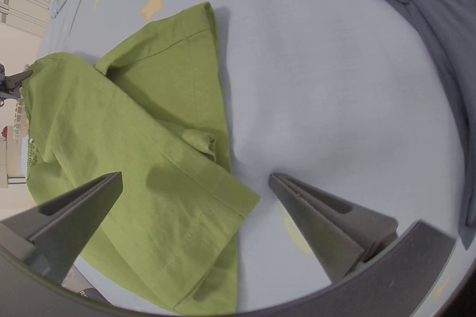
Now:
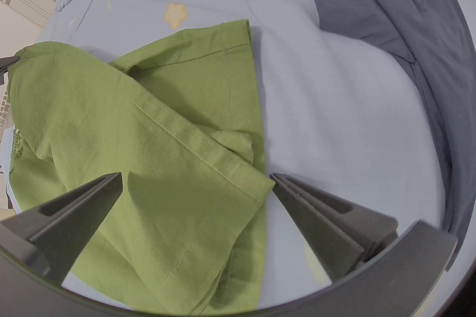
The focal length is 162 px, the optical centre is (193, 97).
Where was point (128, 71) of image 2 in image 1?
[106, 72]
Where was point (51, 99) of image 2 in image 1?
[52, 107]
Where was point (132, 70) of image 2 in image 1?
[110, 70]
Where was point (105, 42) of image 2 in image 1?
[93, 43]
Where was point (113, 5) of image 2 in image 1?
[97, 5]
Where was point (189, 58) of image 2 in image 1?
[156, 50]
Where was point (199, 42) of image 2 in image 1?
[164, 31]
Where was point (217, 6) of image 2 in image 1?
out of view
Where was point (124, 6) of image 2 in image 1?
[106, 4]
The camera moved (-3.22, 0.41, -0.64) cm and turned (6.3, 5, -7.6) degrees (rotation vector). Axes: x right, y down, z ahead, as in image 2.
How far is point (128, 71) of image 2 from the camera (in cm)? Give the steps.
Match in image 1: (106, 72)
Lens distortion: too large to triangulate
Depth by eye ≈ 15.6 cm
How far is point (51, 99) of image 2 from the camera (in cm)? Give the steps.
Match in image 1: (52, 107)
Lens distortion: too large to triangulate
Depth by eye ≈ 18.5 cm
